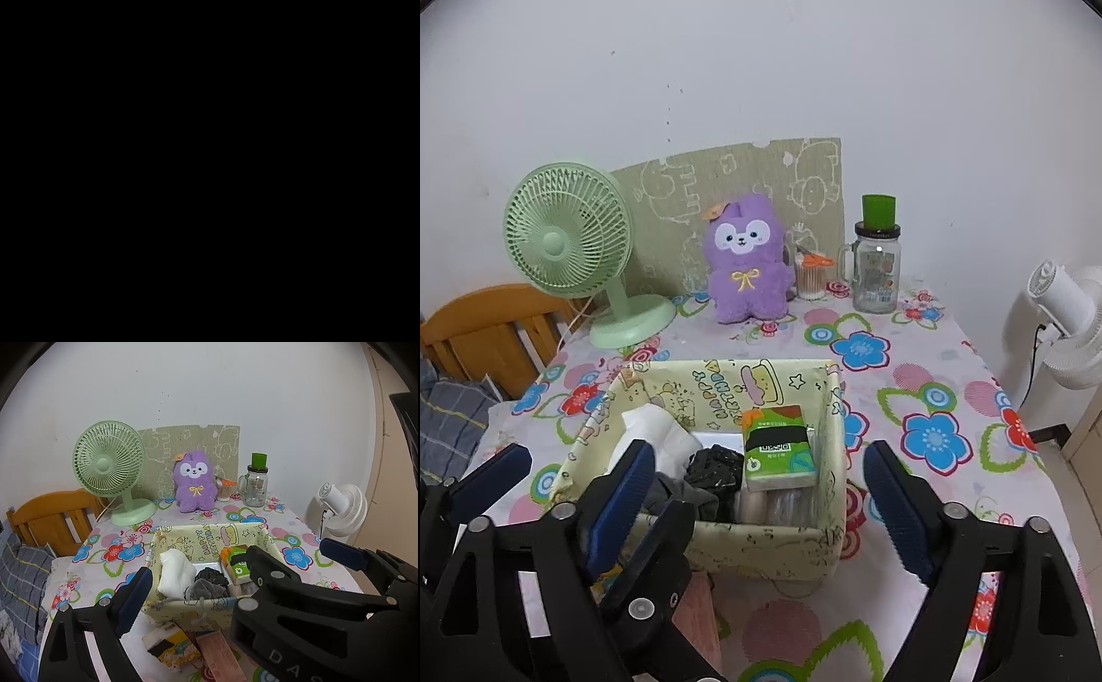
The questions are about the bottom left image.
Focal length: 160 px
Question: I want to know how far the swab cup at pixel <223, 490> is from the camera. Roughly is fine.
Answer: Approx. 57 cm

Question: I want to know how far the green fan at pixel <109, 467> is from the camera. Roughly is fine.
Answer: Approx. 32 cm

Question: I want to know how far the yellow cartoon-print fabric box at pixel <209, 536> is from the camera. Roughly is fine.
Answer: Approx. 29 cm

Question: I want to know how far the grey drawstring pouch at pixel <206, 590> is from the camera. Roughly is fine.
Answer: Approx. 19 cm

Question: I want to know how far the green tissue pack at pixel <235, 564> is from the camera. Roughly is fine.
Answer: Approx. 25 cm

Question: I want to know how far the white fan at pixel <342, 509> is from the camera. Roughly is fine.
Answer: Approx. 58 cm

